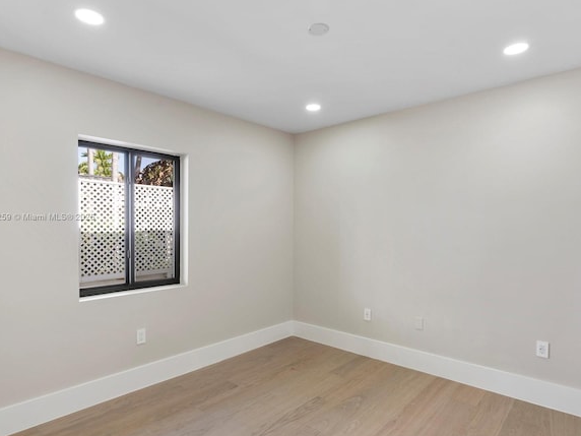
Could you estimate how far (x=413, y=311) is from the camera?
3.37 meters

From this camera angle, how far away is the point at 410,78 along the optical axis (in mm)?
2736

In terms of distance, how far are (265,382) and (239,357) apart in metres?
0.66

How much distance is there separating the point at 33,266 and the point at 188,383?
1534 millimetres

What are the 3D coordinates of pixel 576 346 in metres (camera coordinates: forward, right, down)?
(2.55, 2.06, 0.92)

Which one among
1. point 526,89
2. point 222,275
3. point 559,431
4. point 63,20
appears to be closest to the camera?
point 63,20

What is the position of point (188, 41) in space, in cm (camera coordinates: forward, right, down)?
(218, -63, -109)

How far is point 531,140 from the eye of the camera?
2.75 m

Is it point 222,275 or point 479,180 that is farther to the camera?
point 222,275

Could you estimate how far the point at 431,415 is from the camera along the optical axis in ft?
8.39

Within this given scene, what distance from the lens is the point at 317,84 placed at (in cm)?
286

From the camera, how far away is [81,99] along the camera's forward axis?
2.62 metres

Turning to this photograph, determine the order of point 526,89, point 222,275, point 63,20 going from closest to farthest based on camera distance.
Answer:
point 63,20 < point 526,89 < point 222,275

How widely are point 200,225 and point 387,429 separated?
2.28 meters

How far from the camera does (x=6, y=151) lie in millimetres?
2288

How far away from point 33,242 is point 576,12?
11.6ft

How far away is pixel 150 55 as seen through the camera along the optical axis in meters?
2.37

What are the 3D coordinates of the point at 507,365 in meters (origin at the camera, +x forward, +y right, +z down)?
(2.84, 1.74, 1.18)

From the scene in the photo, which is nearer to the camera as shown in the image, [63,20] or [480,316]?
[63,20]

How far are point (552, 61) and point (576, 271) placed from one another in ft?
4.90

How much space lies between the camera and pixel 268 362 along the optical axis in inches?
138

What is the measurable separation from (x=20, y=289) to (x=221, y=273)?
1.66 meters

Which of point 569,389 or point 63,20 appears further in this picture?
point 569,389
